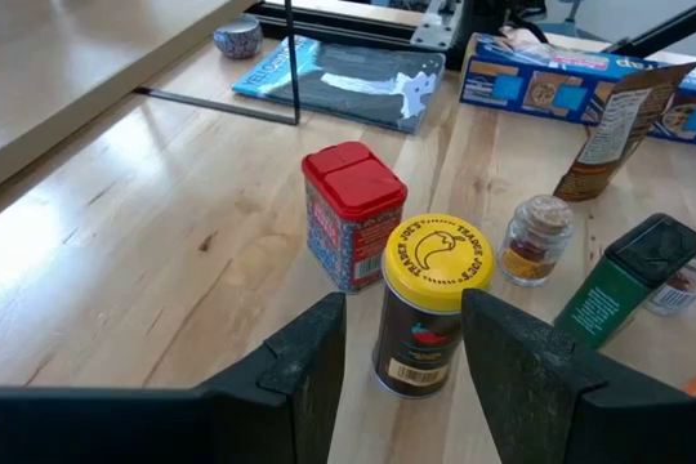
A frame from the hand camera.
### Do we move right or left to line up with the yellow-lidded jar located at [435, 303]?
Aligning the TCP with the yellow-lidded jar located at [435, 303] requires a shift to the right.

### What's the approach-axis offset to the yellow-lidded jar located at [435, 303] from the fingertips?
In the gripper's forward direction, the gap from the tips to the yellow-lidded jar located at [435, 303] measures 5.7 cm.

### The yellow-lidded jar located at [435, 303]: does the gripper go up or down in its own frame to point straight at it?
In the gripper's frame, the vertical direction toward the yellow-lidded jar located at [435, 303] is down.

